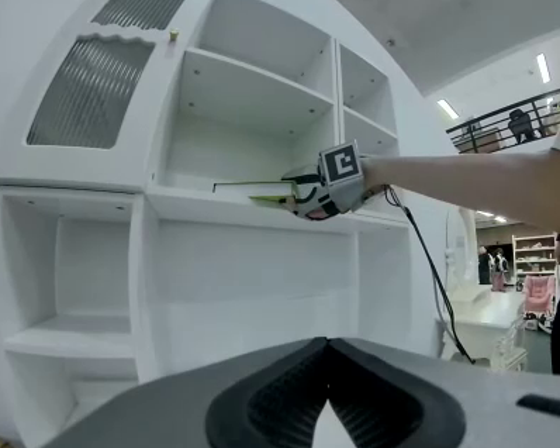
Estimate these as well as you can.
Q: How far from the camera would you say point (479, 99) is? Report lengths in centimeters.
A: 294.8cm
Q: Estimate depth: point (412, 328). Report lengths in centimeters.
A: 55.2cm
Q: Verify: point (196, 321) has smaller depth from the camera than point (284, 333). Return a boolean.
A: True
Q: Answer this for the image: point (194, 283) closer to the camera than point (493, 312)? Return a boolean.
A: True
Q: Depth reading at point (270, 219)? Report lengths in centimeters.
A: 54.2cm
